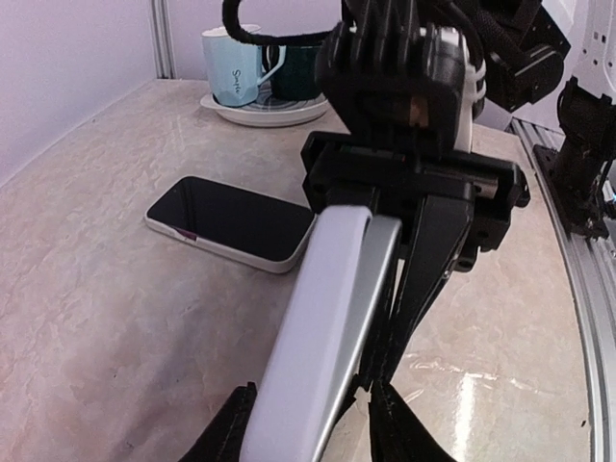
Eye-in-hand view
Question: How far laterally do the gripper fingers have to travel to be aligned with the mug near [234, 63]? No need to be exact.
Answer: Should be 10 centimetres to the left.

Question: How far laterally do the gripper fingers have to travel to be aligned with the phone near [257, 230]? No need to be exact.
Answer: Should be 4 centimetres to the left.

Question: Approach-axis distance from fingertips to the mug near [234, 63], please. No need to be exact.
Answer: Approximately 40 centimetres.

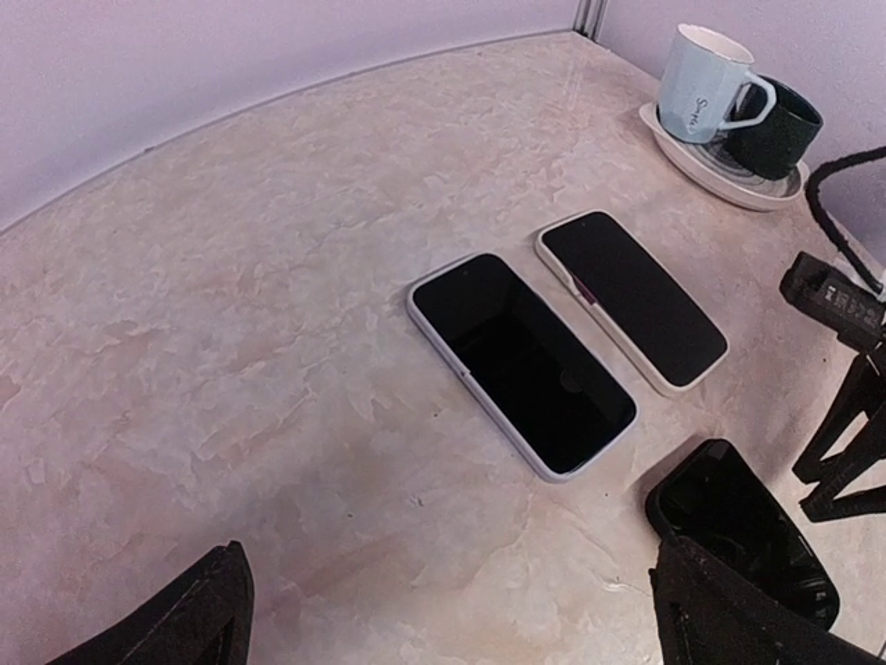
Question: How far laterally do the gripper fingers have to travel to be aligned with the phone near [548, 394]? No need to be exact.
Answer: Should be 6 centimetres to the right.

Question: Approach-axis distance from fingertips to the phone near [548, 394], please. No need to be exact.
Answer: Approximately 17 centimetres.

